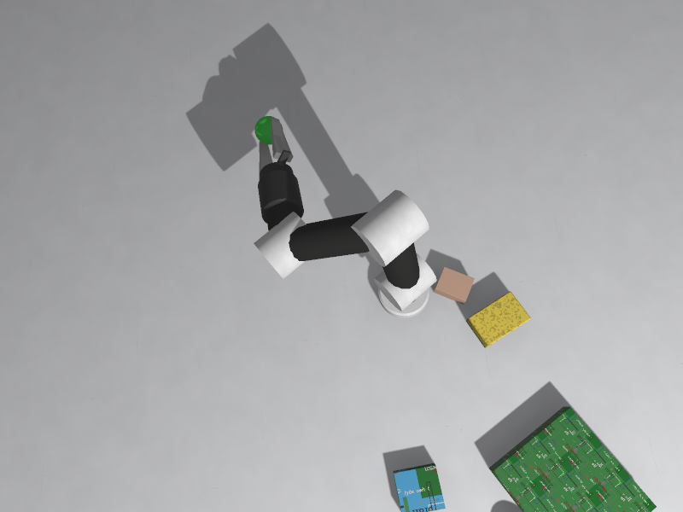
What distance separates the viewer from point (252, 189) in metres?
1.112

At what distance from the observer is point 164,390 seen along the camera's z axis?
1000mm

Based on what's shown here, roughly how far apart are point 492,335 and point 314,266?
1.266 feet

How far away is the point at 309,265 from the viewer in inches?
41.16

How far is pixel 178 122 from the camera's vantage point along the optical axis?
46.56 inches

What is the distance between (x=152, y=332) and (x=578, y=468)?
863 mm

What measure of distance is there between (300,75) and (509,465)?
0.960 m

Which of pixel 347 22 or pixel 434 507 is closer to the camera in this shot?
pixel 434 507

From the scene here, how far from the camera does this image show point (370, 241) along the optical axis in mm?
676

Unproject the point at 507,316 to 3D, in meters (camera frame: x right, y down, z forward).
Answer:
(0.320, 0.116, 0.938)

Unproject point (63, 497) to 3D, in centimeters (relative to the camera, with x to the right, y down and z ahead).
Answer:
(-54.7, 47.5, 95.9)

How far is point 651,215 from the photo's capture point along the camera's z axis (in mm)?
1004

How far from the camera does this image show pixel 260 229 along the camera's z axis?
1081mm

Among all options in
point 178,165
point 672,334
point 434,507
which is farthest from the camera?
point 178,165

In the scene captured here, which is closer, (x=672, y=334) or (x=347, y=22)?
(x=672, y=334)

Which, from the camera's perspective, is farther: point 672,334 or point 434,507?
point 672,334

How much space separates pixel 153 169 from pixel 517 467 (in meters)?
0.996

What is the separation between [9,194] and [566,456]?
1331 millimetres

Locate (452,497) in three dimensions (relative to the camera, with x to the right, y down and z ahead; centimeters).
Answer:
(20.4, 44.3, 89.1)

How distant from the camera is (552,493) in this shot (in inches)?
33.19

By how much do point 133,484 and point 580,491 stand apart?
0.829 m

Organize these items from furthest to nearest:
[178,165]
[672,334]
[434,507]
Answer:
[178,165]
[672,334]
[434,507]

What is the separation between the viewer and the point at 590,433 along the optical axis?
864 mm
